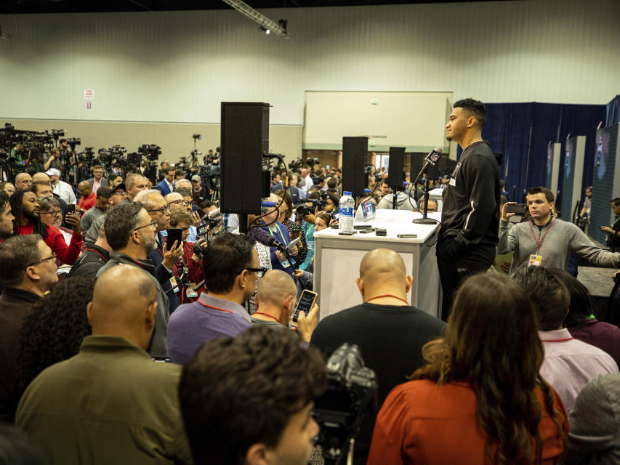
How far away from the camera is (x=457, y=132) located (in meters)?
3.53

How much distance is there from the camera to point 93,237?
14.0 feet

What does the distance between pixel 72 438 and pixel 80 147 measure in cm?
1944

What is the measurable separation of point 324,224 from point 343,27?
1379 cm

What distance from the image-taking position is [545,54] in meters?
16.1

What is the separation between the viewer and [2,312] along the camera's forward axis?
2082 millimetres

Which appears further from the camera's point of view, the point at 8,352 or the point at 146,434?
the point at 8,352

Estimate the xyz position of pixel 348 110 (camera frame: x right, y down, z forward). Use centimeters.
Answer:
(117, -371, 1754)

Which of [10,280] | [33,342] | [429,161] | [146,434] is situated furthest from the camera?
[429,161]

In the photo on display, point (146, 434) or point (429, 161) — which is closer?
point (146, 434)

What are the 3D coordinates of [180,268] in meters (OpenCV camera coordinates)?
(-0.77, 0.22, 3.42)

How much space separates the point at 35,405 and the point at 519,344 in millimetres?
1187

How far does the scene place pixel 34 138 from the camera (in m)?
10.3

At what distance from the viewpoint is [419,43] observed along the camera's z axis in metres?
16.9

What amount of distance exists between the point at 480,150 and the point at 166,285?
2001mm

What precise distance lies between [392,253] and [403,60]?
16097 millimetres

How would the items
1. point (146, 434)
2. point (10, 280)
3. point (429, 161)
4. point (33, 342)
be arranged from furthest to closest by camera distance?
point (429, 161) > point (10, 280) > point (33, 342) > point (146, 434)

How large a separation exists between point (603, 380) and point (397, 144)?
16173mm

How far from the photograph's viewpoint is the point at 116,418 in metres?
1.38

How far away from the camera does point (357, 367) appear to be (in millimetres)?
1105

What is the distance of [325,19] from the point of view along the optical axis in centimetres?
1753

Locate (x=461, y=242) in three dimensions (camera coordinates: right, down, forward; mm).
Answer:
(881, 57, 3366)
